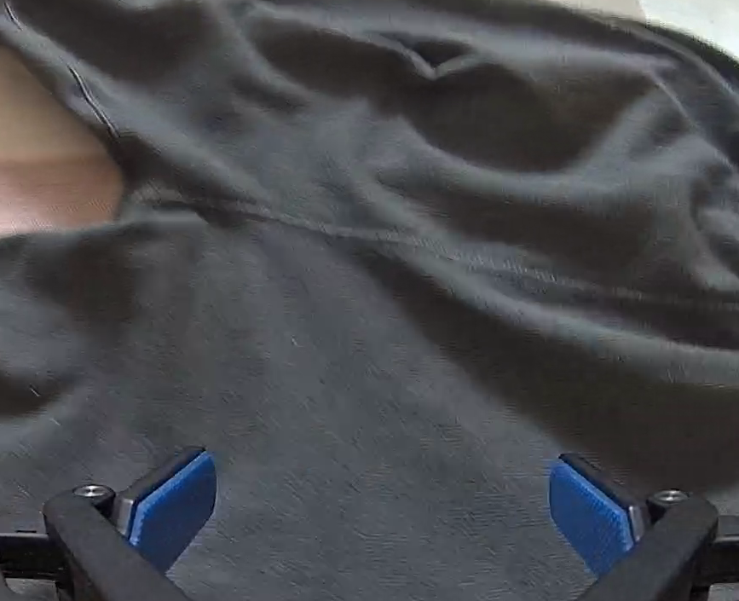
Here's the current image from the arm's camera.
[request] Is it the case that pixel column 617, row 207 is closer to the camera than pixel column 8, row 308?
[reply] No
[request] How far is pixel column 55, row 151 from me, looking through this camera? A rough figure will do.
[reply] Around 24 centimetres
[request] Answer this for the image: pixel column 379, row 480 closer to the camera than pixel column 294, row 105?
[reply] Yes
[request] Depth reading at pixel column 104, row 375? A rough figure will do.
[reply] Around 20 centimetres
[request] How far does pixel column 269, row 350 lie from the point of view of this shot? A rough figure will do.
[reply] Around 21 centimetres
